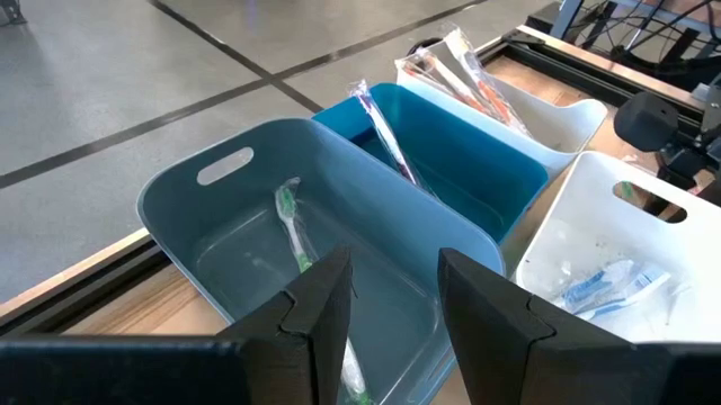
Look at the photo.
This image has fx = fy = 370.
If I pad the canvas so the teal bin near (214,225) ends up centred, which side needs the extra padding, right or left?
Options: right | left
left
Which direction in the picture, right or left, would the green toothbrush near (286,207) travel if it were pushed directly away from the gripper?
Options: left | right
left
